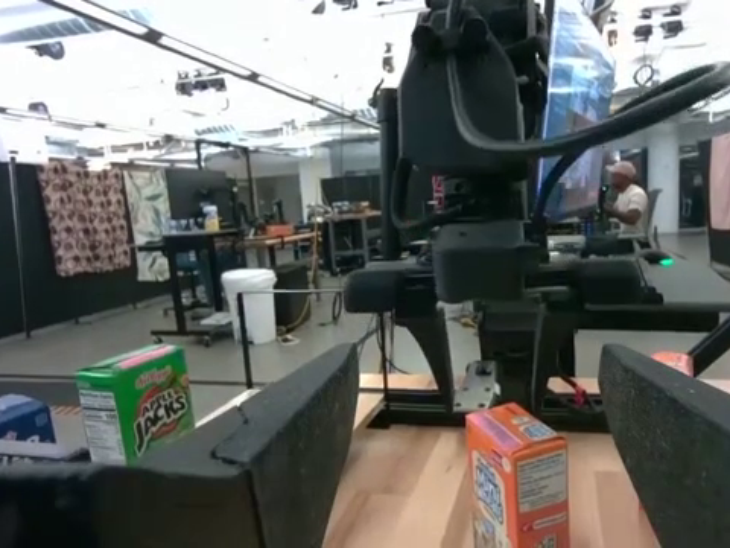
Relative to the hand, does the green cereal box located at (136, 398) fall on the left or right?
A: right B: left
B
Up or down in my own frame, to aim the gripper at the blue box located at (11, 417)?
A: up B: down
B
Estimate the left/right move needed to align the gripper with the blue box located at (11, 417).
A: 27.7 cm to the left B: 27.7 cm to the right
A
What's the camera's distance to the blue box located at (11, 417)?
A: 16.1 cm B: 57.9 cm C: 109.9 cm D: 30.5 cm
D
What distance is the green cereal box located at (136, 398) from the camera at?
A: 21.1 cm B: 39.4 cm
B
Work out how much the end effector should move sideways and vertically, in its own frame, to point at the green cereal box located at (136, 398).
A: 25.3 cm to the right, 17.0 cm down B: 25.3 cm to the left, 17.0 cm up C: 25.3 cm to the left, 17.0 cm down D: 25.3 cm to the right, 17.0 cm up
C
